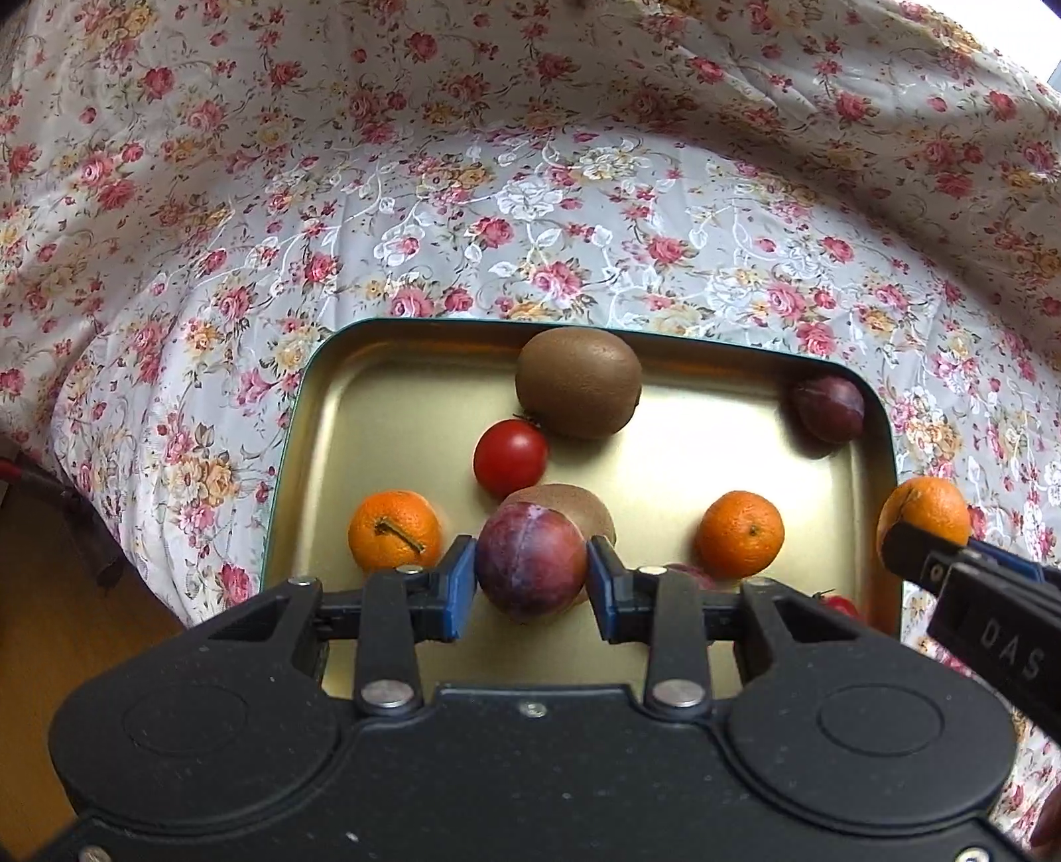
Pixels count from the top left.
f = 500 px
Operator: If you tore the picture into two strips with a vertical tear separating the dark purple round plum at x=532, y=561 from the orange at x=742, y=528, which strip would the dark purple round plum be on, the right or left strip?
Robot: left
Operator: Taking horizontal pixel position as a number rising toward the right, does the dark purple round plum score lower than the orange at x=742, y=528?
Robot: yes
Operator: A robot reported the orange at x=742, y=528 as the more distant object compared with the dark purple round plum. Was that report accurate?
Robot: yes
